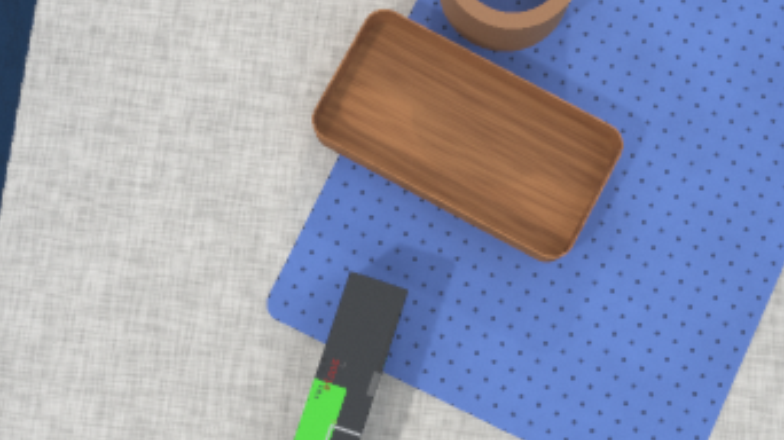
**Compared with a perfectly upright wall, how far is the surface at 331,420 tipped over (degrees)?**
90

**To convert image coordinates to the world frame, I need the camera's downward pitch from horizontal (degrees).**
82

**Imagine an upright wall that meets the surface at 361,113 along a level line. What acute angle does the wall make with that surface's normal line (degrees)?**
0

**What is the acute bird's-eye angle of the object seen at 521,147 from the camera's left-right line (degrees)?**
29

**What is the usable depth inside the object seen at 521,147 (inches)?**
1

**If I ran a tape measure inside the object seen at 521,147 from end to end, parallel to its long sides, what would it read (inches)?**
8

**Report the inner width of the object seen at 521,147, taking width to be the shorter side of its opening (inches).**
4

